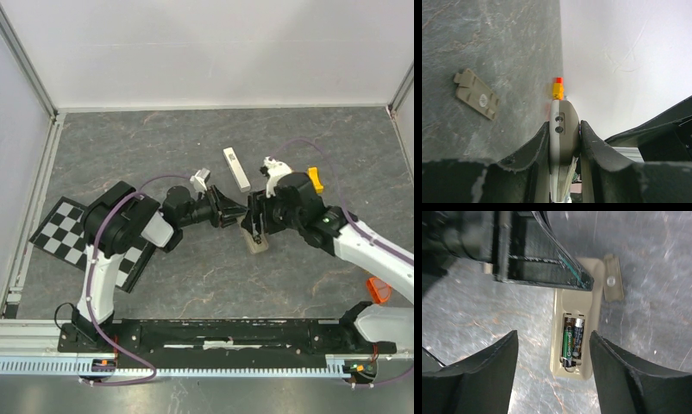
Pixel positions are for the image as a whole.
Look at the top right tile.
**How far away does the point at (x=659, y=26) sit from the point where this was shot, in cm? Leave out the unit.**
56.2

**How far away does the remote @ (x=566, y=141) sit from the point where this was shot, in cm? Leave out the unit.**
11.4

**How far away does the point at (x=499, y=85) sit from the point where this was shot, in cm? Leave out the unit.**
19.5

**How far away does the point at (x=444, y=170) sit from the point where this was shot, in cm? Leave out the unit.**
3.4

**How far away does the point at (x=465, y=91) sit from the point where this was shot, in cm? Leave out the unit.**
13.9

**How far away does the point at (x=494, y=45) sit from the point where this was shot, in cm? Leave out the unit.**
18.1

